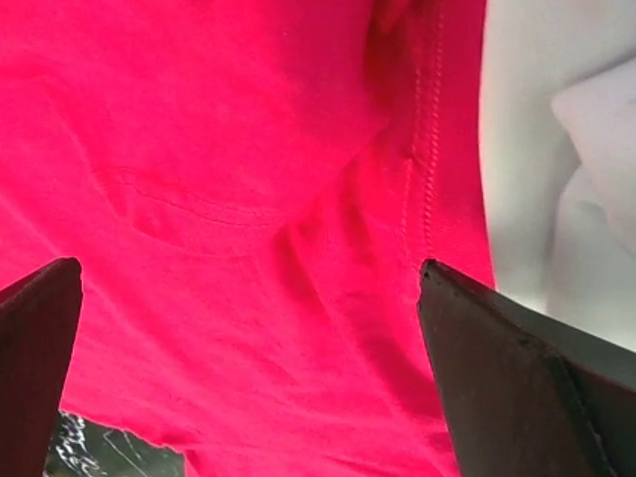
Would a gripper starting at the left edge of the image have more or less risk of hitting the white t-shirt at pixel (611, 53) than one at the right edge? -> less
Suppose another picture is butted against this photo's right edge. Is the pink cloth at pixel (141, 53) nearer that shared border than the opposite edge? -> no
